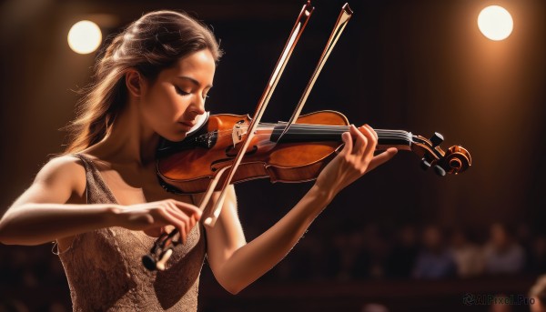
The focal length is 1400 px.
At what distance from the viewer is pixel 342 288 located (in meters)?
9.94

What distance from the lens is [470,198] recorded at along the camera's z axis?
14239mm

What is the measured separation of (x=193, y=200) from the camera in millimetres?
3411

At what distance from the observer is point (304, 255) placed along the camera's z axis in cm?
1089

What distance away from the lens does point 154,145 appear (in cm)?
338

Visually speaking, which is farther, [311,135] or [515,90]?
[515,90]

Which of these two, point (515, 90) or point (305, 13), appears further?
point (515, 90)

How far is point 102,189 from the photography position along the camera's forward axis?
3156 millimetres

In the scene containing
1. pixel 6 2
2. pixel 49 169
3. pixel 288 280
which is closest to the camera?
pixel 49 169

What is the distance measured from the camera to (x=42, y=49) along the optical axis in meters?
14.0

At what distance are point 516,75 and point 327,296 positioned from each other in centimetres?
470

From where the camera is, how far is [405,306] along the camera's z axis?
9880 millimetres

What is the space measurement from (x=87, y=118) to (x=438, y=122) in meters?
11.0

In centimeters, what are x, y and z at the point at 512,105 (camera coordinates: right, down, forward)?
(241, -50, 1408)

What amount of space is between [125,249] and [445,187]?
11361 mm

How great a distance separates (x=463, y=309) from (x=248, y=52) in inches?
215

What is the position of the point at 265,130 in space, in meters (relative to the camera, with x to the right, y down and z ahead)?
(-0.02, -0.06, 3.51)

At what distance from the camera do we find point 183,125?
10.2 ft

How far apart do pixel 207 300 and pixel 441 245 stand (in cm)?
188

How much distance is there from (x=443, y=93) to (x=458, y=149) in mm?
11124

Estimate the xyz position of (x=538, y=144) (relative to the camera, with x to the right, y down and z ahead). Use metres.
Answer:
(2.66, -0.12, 14.05)

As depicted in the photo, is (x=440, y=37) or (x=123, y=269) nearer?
(x=123, y=269)

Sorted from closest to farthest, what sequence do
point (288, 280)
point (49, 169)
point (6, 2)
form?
point (49, 169) → point (288, 280) → point (6, 2)
